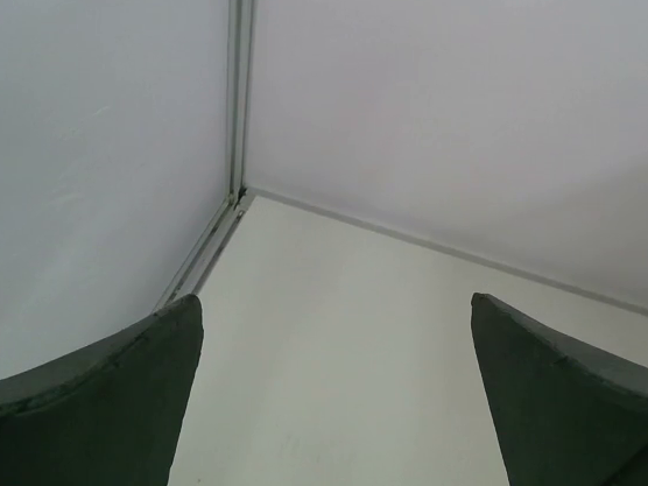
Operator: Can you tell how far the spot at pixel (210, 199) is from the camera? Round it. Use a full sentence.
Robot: The depth of the spot at pixel (210, 199) is 83 centimeters.
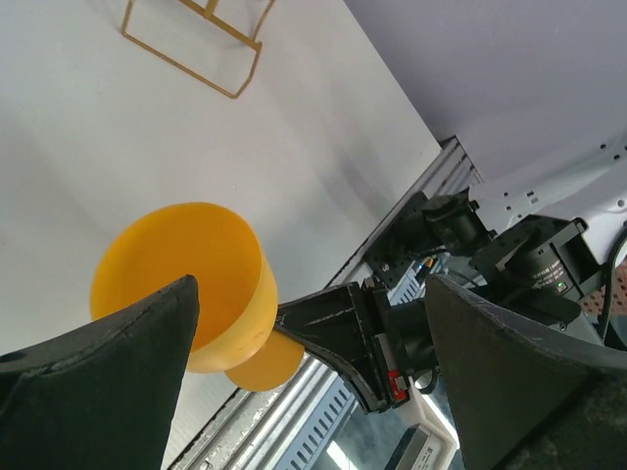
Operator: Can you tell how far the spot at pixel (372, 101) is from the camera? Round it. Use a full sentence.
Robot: The depth of the spot at pixel (372, 101) is 69 centimeters.
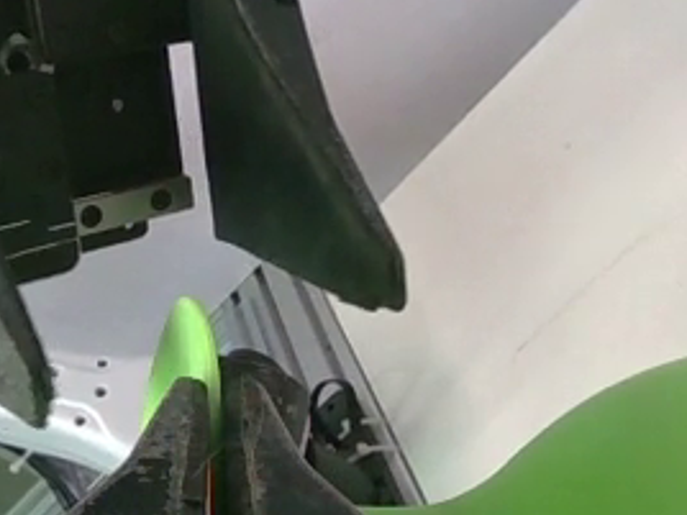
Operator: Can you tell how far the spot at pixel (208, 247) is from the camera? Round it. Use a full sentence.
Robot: The depth of the spot at pixel (208, 247) is 83 centimeters.
